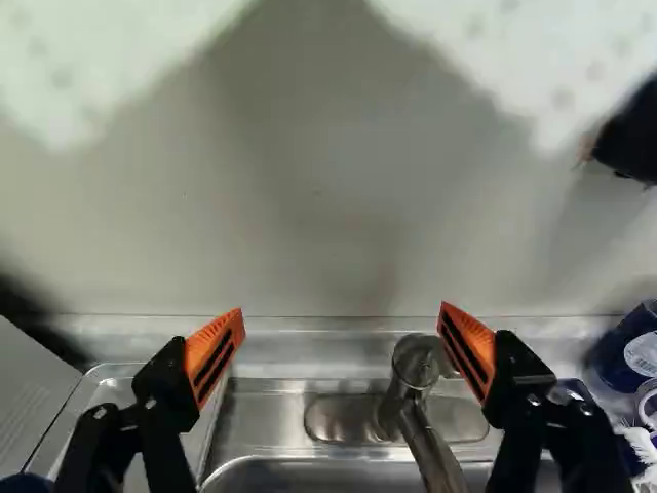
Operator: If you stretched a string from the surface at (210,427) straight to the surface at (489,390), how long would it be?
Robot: 14.6 inches
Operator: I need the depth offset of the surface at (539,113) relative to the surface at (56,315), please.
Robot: -7.1 inches
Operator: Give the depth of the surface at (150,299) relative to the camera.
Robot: 14.1 inches
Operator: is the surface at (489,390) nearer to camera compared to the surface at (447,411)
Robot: yes
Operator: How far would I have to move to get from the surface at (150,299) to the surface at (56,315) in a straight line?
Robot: 7.0 inches
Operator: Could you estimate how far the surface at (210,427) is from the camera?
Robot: 13.2 inches
